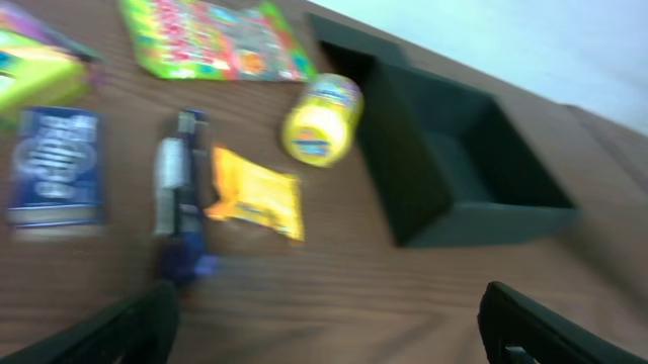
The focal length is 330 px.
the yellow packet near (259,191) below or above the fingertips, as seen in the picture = above
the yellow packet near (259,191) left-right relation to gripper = left
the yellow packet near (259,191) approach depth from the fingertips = 0.13m
